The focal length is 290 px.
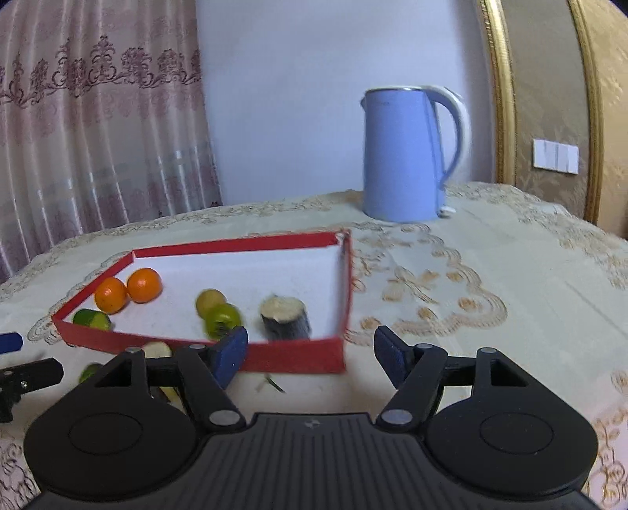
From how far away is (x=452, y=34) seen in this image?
2.278 ft

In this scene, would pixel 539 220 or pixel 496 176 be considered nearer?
pixel 539 220

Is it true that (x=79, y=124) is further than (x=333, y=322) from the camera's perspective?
Yes

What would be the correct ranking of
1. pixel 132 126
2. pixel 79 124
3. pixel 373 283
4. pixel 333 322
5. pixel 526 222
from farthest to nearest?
pixel 132 126 → pixel 79 124 → pixel 526 222 → pixel 373 283 → pixel 333 322

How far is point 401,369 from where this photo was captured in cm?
9.5

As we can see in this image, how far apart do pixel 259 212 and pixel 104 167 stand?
76.8cm

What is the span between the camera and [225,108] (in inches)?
46.91

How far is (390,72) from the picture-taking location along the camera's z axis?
34.25 inches

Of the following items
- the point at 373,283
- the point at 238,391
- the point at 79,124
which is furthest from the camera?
the point at 79,124

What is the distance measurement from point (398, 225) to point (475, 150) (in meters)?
0.67

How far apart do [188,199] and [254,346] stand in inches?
50.99

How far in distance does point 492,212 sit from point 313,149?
2.702 feet

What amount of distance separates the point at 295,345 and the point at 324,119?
42.18 inches

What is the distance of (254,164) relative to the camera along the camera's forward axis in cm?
126.9

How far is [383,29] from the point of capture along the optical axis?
2.606 feet

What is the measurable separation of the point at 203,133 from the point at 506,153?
129.1 cm

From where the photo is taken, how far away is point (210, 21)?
1.00 metres

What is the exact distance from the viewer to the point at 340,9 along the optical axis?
0.81 meters

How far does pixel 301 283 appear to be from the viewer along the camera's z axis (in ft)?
1.04

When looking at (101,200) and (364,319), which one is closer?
(364,319)

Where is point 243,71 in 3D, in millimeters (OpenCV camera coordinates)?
(-300, -836, 1080)

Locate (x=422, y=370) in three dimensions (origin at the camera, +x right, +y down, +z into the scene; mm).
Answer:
(32, 32, 76)

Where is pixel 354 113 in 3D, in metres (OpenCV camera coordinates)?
(0.163, -0.559, 1.005)
